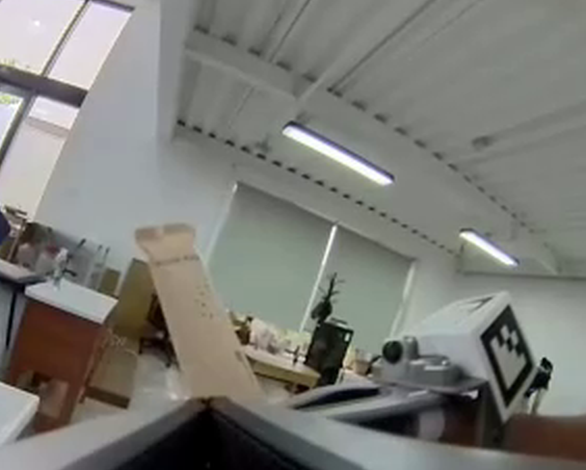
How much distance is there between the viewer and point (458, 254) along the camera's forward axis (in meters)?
5.867

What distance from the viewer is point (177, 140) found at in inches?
160.60

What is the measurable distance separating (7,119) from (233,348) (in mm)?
5284

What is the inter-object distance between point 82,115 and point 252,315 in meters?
3.772

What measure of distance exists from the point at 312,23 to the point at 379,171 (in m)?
1.532

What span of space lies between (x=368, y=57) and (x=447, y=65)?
54.5 cm

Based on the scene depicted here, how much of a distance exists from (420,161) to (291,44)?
5.504 ft

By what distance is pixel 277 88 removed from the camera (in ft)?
8.135

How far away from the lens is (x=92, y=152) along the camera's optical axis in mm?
3543

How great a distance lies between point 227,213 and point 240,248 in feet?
1.778

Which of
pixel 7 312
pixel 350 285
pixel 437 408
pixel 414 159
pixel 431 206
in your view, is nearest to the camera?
pixel 437 408

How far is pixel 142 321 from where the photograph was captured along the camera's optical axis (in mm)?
3636

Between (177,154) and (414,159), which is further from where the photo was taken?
(177,154)

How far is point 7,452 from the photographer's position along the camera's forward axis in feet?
0.140

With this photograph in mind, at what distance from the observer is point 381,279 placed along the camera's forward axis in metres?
5.390

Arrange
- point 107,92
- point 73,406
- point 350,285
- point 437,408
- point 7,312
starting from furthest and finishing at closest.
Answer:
point 350,285, point 107,92, point 7,312, point 73,406, point 437,408

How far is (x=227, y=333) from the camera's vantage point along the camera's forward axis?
0.185 meters

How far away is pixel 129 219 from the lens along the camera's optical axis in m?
3.735

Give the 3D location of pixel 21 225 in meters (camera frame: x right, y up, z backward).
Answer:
(-3.113, 0.148, -2.774)

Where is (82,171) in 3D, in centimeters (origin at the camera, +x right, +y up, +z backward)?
(-271.1, 88.8, -346.6)

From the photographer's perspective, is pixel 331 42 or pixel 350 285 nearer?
pixel 331 42

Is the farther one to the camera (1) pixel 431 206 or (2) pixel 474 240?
(1) pixel 431 206

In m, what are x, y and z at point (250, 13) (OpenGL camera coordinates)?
(-0.220, 1.583, -2.004)
